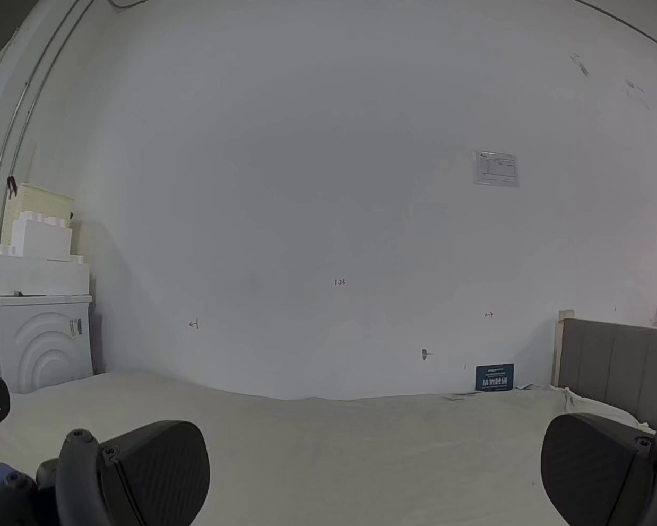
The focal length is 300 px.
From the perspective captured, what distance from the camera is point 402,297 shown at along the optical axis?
1.134 meters

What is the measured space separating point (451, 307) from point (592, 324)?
1.820ft

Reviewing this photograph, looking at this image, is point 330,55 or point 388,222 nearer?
point 388,222

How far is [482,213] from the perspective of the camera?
1.123 metres

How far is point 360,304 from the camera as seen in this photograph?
1.152 m

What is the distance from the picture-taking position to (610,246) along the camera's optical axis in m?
1.020

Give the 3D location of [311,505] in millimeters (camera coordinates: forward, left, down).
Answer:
(457, 54, 459)

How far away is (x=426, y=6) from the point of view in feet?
4.063

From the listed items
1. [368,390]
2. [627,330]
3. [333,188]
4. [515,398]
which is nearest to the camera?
[627,330]

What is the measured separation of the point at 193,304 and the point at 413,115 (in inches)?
49.62

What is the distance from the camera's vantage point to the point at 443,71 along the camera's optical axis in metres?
1.195

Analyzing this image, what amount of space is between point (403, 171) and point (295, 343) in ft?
2.680

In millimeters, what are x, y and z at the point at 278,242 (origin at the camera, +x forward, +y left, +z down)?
(1216, 202, -83)

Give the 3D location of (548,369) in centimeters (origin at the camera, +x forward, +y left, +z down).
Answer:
(101.8, -94.3, 47.0)

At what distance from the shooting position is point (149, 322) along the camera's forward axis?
1268mm

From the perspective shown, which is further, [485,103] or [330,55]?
[330,55]

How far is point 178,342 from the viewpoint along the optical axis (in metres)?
1.238

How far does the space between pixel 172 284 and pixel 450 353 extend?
1231 millimetres

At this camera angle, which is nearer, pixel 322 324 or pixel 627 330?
pixel 627 330

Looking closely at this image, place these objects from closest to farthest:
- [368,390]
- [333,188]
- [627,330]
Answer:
[627,330], [368,390], [333,188]

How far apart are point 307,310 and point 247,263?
0.315 metres

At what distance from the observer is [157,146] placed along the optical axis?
1350 millimetres

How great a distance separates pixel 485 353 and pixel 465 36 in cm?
159.9
